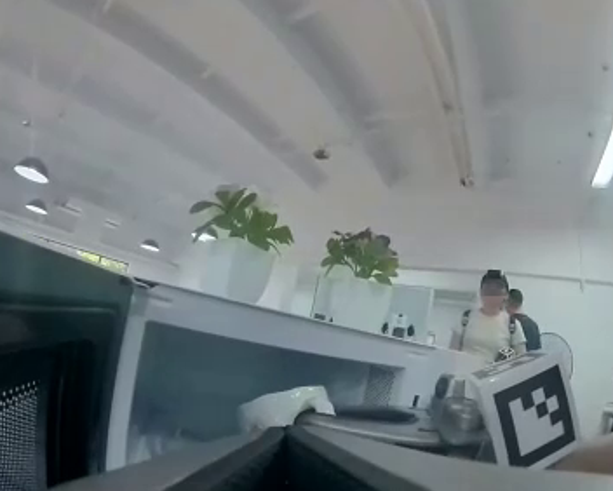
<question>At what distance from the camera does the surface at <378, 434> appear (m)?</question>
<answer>0.15 m</answer>
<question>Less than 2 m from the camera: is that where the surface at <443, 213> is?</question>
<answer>No</answer>
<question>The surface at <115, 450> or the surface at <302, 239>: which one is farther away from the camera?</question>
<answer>The surface at <302, 239></answer>
